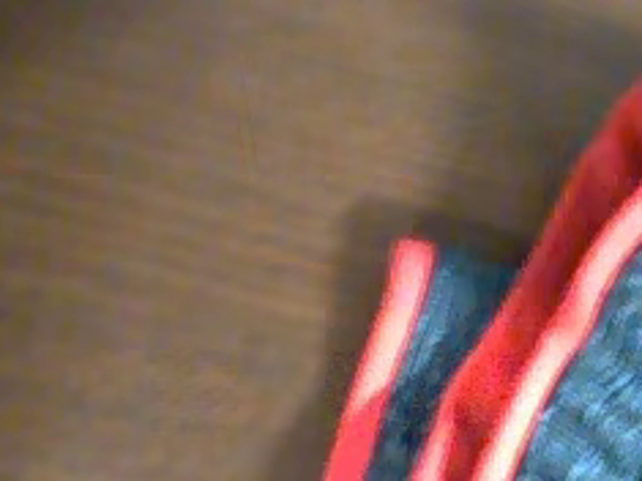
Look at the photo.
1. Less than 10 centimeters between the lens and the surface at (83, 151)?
No.
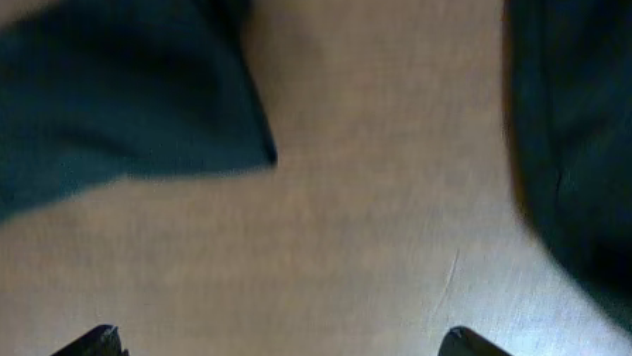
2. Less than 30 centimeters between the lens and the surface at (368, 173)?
Yes.
